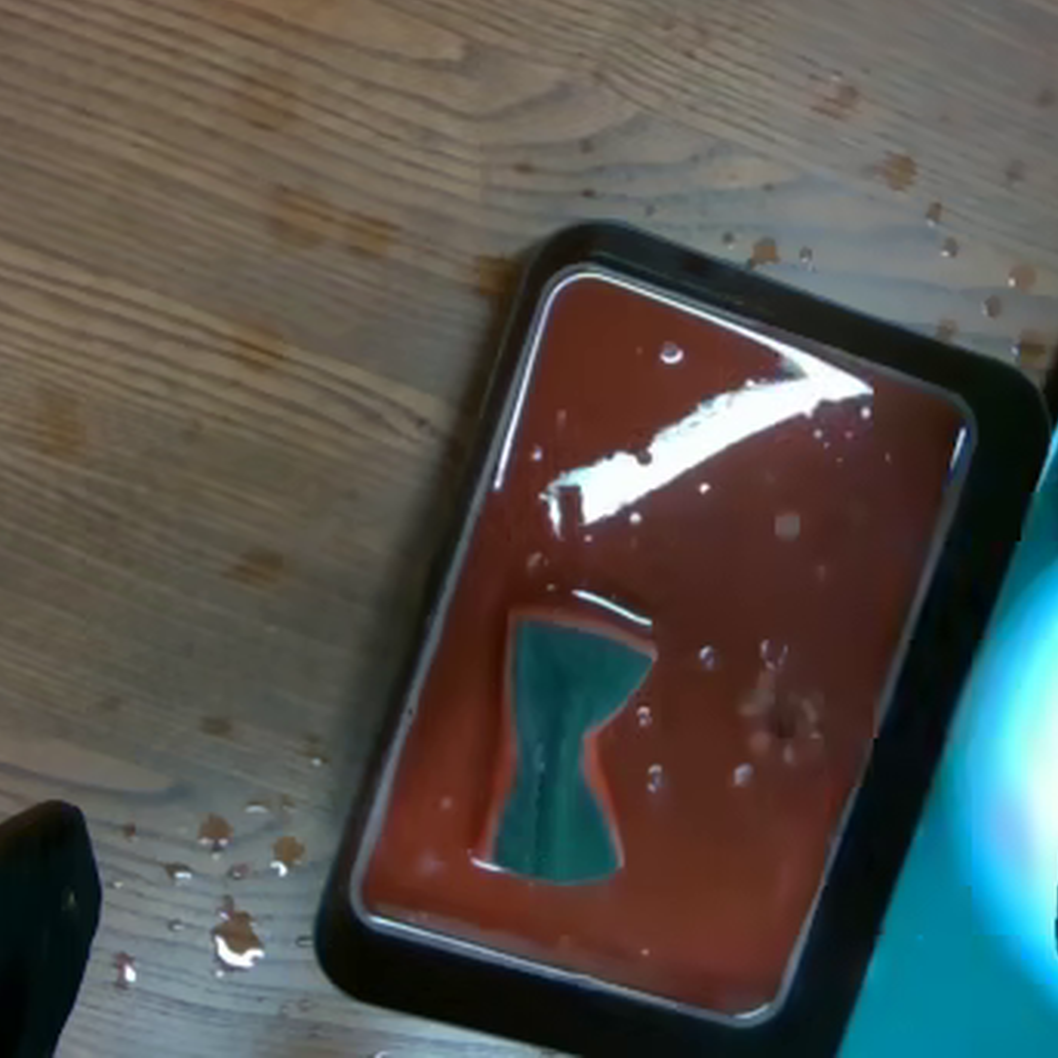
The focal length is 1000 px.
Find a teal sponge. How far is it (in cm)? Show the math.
Position in the image: (564, 748)
Endpoints: (542, 878), (584, 632)
Size in pixels = √((584 - 542)² + (878 - 632)²) = 250 px
Real size ≈ 9.2 cm
Distance = focal length × real size / size in pixels = 1000 × 9.2 / 250 = 36.8 cm
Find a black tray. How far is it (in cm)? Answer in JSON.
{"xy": [429, 724], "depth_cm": 36.2}
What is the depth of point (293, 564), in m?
0.357
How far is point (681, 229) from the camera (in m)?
0.362
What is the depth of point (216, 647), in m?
0.357
